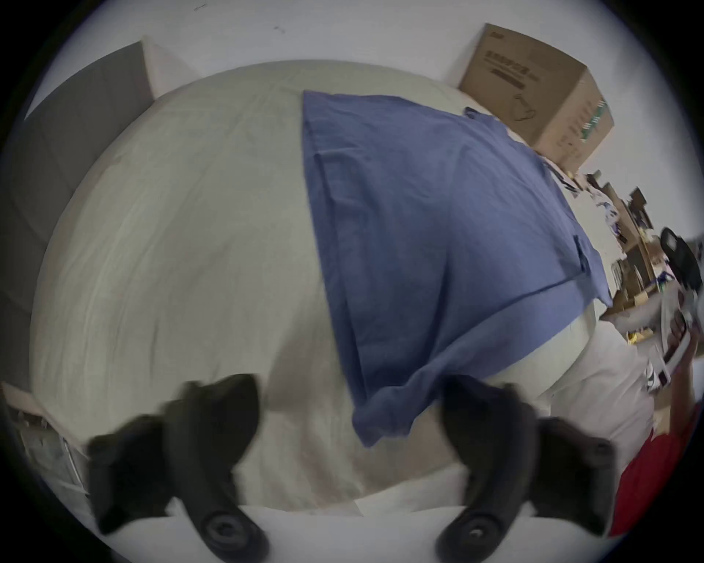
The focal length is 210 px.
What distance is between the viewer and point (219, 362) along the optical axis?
0.10m

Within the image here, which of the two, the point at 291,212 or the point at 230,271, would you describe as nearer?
the point at 230,271

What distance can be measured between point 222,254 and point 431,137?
0.968 feet

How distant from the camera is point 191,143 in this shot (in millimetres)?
168

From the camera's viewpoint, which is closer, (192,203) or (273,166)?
(192,203)

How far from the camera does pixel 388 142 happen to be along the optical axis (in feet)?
0.66

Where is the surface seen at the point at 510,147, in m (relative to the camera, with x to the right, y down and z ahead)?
(0.394, -0.338, 0.346)

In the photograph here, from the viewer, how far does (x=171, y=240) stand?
0.387 feet

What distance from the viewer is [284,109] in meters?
0.22

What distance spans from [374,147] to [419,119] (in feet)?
0.56

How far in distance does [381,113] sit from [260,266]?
29.5 cm

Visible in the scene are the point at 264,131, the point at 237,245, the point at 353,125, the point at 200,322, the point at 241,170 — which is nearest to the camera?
the point at 200,322

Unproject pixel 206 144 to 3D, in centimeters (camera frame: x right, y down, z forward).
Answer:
(-17.0, -16.1, 16.8)

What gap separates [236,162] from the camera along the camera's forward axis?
15.9cm

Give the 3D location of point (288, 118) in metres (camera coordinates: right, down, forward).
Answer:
(-0.081, -0.209, 0.204)

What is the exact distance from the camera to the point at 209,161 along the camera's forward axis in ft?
0.51

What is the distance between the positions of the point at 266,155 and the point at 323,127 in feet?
0.28

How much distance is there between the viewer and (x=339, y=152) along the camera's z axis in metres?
0.18

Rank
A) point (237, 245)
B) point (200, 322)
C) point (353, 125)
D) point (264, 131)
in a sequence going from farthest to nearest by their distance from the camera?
point (353, 125), point (264, 131), point (237, 245), point (200, 322)

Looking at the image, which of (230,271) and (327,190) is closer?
(230,271)

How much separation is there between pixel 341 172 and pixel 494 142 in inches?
16.18

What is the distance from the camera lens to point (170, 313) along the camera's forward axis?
3.92 inches

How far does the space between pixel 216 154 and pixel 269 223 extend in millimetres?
127
